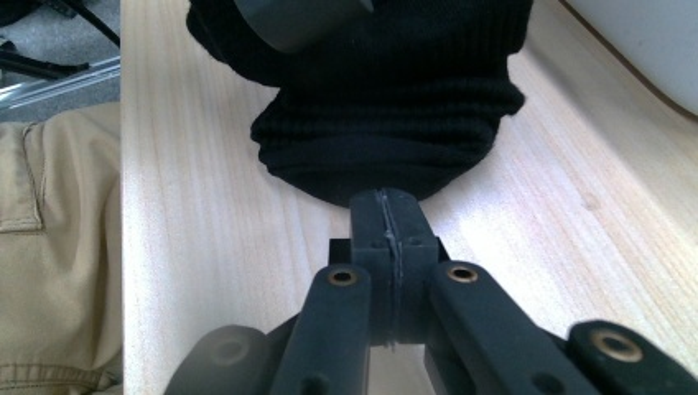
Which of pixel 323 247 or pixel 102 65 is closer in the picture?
pixel 323 247

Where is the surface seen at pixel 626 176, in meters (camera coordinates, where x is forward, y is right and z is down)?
(0.115, 0.090, -0.007)

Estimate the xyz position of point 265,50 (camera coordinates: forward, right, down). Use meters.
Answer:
(0.093, -0.021, -0.038)

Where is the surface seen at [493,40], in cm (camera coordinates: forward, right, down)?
(9.6, 3.9, -4.2)

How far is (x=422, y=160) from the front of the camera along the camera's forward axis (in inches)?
3.84

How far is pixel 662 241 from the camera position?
104 mm

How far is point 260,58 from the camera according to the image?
0.095m

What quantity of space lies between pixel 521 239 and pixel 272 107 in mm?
87

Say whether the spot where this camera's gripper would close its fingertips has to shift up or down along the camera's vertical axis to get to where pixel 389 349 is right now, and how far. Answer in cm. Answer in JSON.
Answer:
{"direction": "down", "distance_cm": 3.2}

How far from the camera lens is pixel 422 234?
0.073 meters

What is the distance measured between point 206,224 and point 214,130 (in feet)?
0.132

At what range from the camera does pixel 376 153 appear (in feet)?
0.320

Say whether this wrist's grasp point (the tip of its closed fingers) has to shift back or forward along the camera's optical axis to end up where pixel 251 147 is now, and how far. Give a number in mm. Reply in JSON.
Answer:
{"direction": "forward", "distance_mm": 22}

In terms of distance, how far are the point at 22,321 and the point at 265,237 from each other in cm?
14.4

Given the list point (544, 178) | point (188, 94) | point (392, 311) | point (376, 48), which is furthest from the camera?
point (188, 94)

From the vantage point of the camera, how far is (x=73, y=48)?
3.509 ft

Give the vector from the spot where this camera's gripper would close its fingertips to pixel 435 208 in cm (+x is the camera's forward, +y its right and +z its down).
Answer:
(0.4, 1.9, -0.3)

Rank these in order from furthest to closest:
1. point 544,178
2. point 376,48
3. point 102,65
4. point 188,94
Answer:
point 102,65 > point 188,94 > point 544,178 > point 376,48

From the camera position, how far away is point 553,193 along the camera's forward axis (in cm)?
11.5

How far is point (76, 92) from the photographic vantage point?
94.4cm

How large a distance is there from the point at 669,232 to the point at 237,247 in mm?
132

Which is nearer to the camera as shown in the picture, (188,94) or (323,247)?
(323,247)

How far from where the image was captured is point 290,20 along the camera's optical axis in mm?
68

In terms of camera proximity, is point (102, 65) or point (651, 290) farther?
point (102, 65)

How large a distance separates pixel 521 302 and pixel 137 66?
7.10 inches

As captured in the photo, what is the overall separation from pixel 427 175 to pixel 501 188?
34 mm

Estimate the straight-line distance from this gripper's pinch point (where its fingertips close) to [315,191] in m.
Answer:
0.022
